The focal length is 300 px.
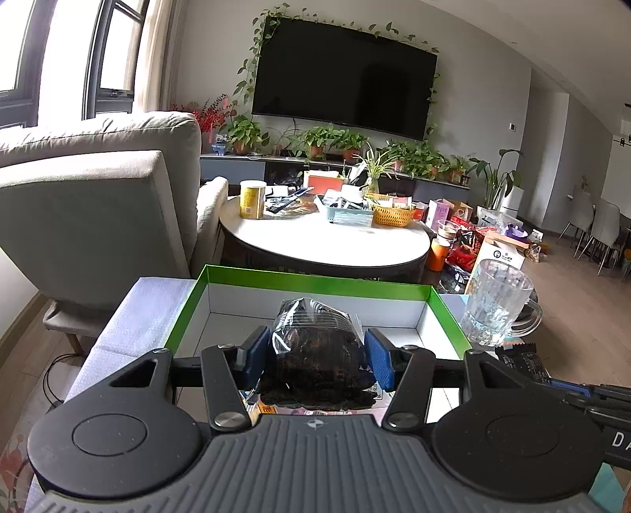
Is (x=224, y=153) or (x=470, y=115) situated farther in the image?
(x=470, y=115)

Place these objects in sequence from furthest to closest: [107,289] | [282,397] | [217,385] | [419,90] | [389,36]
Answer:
[419,90], [389,36], [107,289], [282,397], [217,385]

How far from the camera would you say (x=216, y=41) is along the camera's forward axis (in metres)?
1.854

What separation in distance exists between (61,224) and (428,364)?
0.651 metres

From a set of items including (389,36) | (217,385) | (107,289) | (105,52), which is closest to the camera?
(217,385)

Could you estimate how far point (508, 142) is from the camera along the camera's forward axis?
2678 mm

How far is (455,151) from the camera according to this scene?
2.649 meters

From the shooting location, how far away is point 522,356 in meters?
0.143

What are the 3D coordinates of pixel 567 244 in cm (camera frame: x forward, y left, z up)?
(328.6, -385.9, 31.1)

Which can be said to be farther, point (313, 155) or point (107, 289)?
point (313, 155)

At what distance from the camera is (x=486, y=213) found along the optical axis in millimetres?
2616

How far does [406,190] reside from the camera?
254.9cm

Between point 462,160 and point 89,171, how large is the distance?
10.244 ft

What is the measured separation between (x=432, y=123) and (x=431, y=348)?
2803mm

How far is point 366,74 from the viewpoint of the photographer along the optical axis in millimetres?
2169

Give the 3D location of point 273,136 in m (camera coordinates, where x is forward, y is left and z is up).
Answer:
(2.357, 0.356, 1.101)

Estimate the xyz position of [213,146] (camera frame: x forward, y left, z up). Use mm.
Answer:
(2202, 831, 969)

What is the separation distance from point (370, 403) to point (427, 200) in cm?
277.9

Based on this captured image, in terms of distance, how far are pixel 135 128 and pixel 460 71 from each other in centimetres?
304.6

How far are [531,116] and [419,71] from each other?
1974mm

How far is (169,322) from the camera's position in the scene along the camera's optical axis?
0.322 metres

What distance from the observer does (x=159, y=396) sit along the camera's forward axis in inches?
2.53

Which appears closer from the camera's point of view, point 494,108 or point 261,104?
point 261,104
